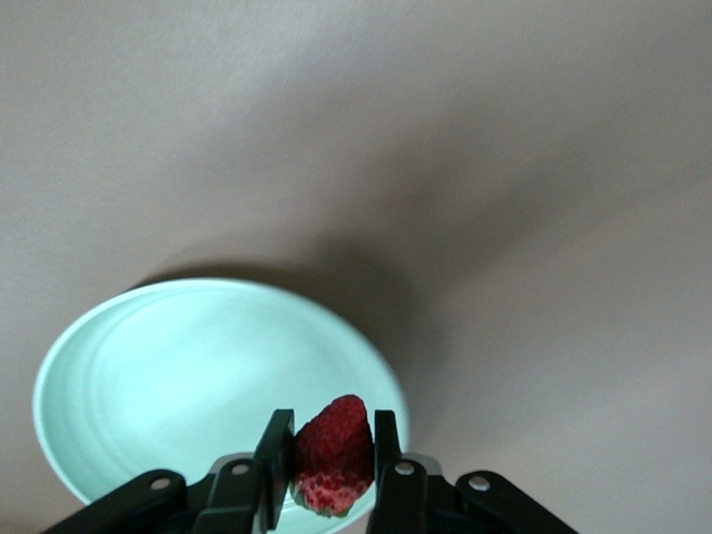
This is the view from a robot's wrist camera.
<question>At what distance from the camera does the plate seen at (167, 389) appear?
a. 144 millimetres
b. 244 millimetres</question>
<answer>b</answer>
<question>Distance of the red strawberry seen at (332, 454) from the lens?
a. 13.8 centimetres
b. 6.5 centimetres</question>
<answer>a</answer>
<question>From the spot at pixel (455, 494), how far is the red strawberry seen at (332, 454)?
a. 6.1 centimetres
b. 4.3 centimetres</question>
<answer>b</answer>
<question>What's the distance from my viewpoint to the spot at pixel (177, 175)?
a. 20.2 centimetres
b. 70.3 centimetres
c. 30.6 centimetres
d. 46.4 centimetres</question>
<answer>a</answer>
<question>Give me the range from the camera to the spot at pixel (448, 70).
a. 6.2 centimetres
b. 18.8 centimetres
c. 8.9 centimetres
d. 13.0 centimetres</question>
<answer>b</answer>
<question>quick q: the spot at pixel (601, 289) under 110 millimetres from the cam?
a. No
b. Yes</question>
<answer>a</answer>
